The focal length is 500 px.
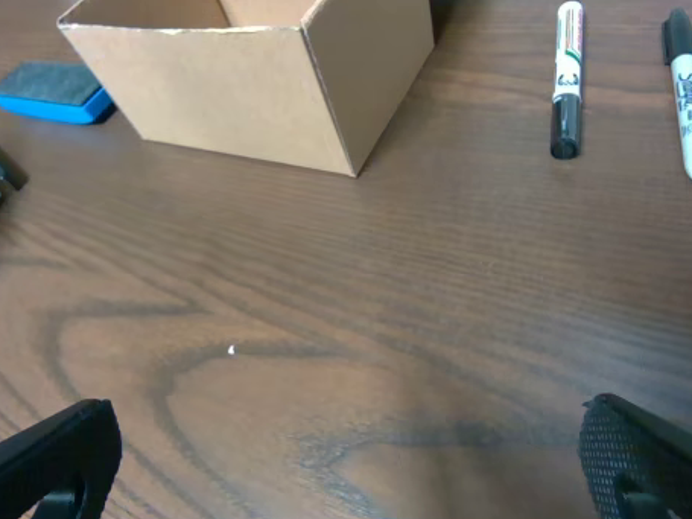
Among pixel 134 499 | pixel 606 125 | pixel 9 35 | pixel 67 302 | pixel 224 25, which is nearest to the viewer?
pixel 134 499

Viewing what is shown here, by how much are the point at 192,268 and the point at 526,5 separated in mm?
300

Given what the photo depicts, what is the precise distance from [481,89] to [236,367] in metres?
0.227

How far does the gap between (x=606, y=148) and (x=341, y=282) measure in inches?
6.21

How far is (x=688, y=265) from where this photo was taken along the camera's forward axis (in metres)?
0.213

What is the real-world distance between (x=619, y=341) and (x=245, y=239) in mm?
199

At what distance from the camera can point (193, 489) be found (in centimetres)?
21.4

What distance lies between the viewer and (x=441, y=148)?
0.294 metres

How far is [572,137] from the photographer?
0.257m

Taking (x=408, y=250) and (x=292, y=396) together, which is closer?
(x=292, y=396)

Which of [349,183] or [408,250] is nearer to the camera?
[408,250]

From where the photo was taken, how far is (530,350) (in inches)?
8.27

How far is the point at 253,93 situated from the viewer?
26.3 centimetres

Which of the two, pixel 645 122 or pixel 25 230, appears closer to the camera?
pixel 645 122

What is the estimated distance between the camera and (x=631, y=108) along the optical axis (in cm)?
27.3

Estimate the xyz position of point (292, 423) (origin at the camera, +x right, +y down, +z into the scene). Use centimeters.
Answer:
(-2.4, 7.3, 21.9)

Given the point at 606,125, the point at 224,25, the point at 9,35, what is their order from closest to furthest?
the point at 606,125, the point at 224,25, the point at 9,35

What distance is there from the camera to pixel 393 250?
0.851 ft

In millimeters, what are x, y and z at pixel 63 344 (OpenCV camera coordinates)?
(-163, 49, 283)

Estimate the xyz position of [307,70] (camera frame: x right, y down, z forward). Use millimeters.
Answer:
(-18, -90, 234)

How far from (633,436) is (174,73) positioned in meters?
0.283

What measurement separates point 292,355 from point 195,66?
0.164 m

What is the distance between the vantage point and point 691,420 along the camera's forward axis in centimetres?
18.0
